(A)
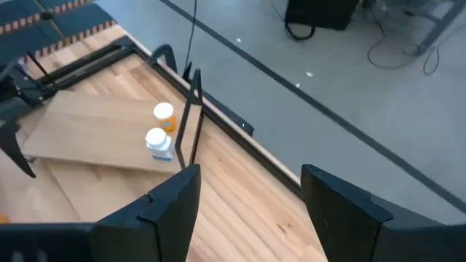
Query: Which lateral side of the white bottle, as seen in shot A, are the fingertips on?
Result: right
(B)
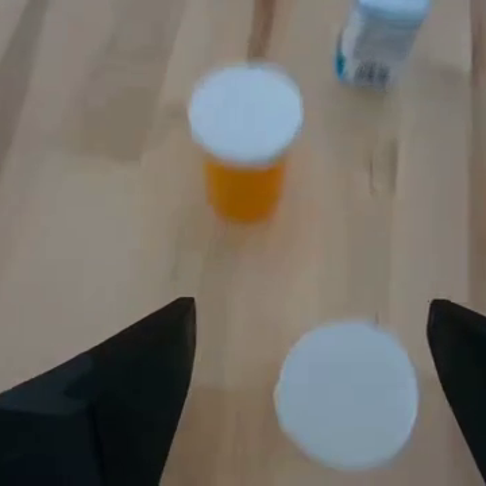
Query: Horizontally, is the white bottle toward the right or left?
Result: right
